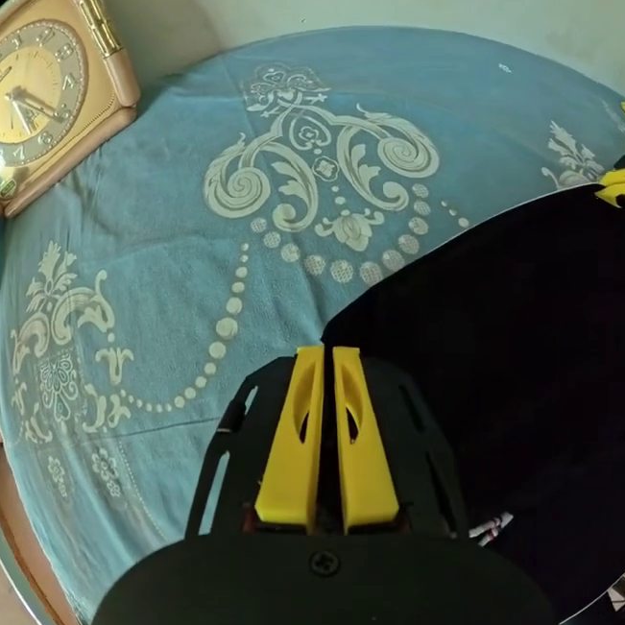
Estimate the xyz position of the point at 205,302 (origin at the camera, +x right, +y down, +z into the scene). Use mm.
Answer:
(-136, -15, 333)

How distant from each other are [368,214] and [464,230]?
0.13 meters

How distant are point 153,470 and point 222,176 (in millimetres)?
431

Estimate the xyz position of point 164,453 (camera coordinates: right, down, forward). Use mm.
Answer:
(-201, 178, 295)

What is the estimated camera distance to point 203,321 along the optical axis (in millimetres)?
328

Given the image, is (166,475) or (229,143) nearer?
(166,475)

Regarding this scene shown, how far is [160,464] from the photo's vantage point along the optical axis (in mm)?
292

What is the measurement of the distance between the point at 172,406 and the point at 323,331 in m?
0.22

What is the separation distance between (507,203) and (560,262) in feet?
0.39

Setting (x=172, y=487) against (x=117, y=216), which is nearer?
(x=172, y=487)

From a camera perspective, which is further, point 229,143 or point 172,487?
point 229,143

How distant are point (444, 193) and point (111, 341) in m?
0.52

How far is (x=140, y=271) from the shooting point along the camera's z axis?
355 mm

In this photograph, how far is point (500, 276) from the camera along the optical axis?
27.5cm

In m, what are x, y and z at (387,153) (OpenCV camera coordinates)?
(0.105, -0.238, 0.358)

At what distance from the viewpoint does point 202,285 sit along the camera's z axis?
0.34 meters

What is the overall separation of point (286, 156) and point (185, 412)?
0.38m

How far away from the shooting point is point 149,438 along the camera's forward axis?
301mm

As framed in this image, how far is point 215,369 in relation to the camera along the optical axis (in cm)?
31.3

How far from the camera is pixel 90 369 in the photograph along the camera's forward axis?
0.33m

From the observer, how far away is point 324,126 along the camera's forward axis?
0.38 metres
